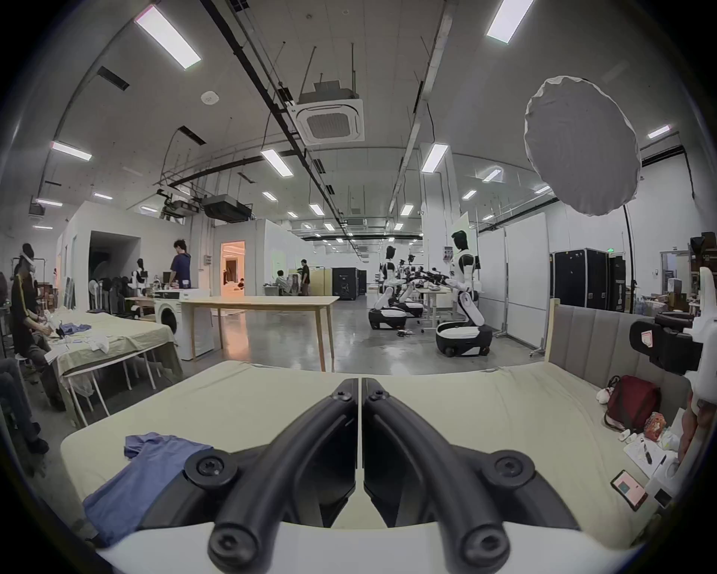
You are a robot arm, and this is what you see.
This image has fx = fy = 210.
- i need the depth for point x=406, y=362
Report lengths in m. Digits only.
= 2.32
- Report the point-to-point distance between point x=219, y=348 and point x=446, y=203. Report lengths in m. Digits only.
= 6.45
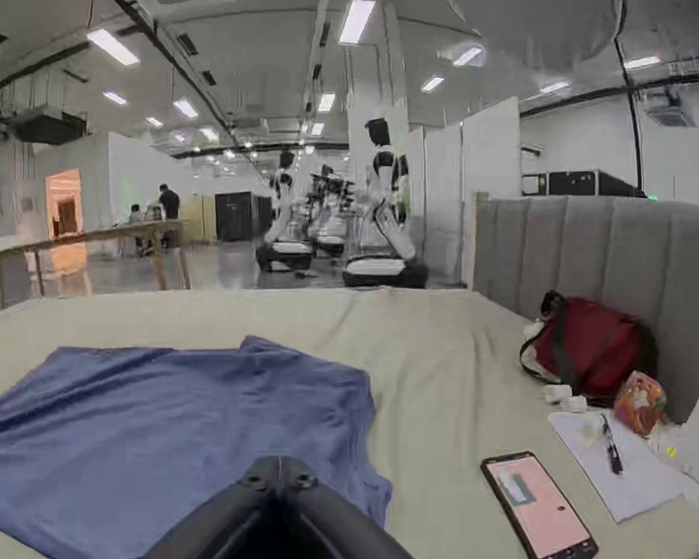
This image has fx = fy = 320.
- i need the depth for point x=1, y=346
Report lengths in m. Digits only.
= 0.48
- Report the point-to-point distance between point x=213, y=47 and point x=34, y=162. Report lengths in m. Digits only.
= 5.16
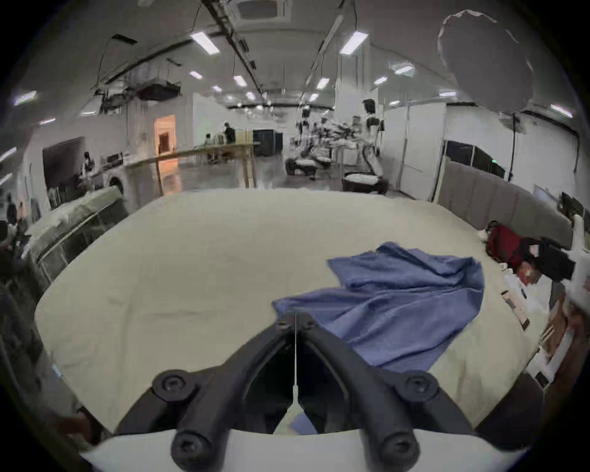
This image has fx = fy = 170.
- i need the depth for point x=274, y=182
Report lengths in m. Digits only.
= 3.21
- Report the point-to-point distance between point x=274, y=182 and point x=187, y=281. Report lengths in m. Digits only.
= 3.10
